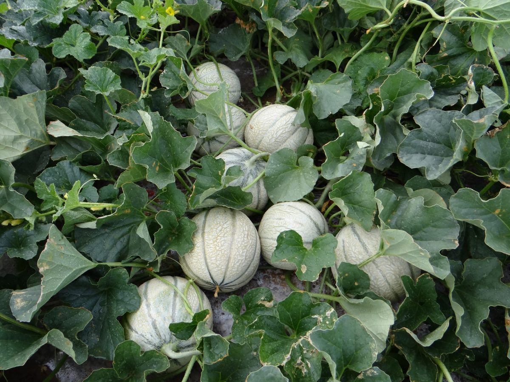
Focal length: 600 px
Straight-line distance, the melon stem @ (177, 354) to the thick vine stem @ (273, 65): 584mm.
The depth of the melon stem @ (177, 354) is 889mm.
The dark green leaf @ (52, 273) has a depth from the camera of 860mm.
The estimated depth of pixel (101, 158) from the camera is 1040mm.
For the thick vine stem @ (273, 65) versus the melon with green stripes @ (164, 315), closer to the camera is the melon with green stripes.
